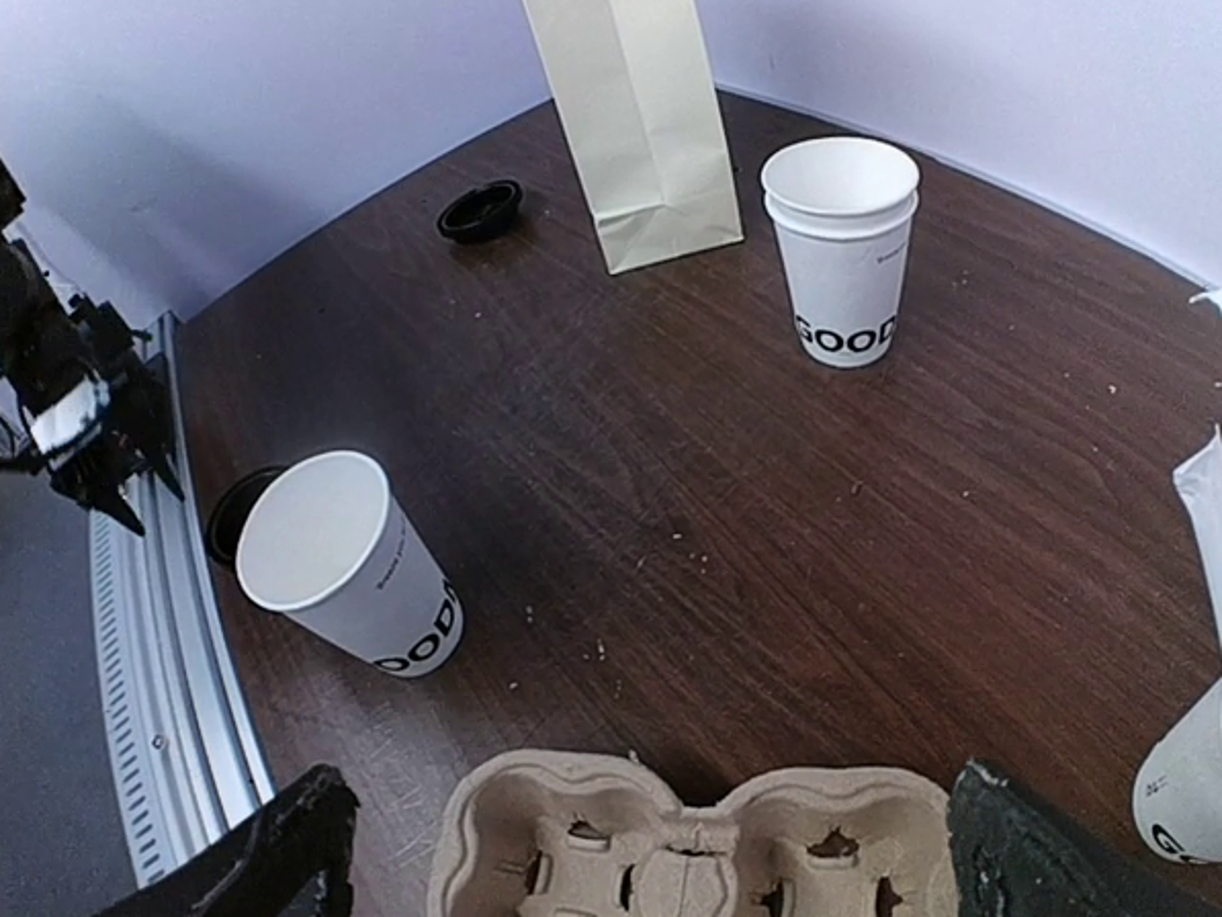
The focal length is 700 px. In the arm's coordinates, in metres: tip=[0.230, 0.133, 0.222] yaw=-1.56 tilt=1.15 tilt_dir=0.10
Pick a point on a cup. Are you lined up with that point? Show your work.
Cup: at (840, 193)
Going straight down, the gripper lands at: (746, 896)
Offset right in the image ≈ 0.092 m
Offset up in the image ≈ 0.317 m
Image right, in the arm's axes = (cos(yaw), sin(yaw)) = (cos(-1.56), sin(-1.56)) = (0.011, -1.000)
Image up, in the arm's axes = (-sin(yaw), cos(yaw)) = (1.000, 0.011)
Move = offset right × image right + offset up × image up = 0.092 × (0.011, -1.000) + 0.317 × (1.000, 0.011) = (0.318, -0.089) m
Target = tip + move = (0.230, 0.133) + (0.318, -0.089) = (0.548, 0.044) m
Length of the move = √(0.318² + (-0.089)²) = 0.330 m
Lined up (within 0.02 m)? 0.330 ≥ 0.02, so no
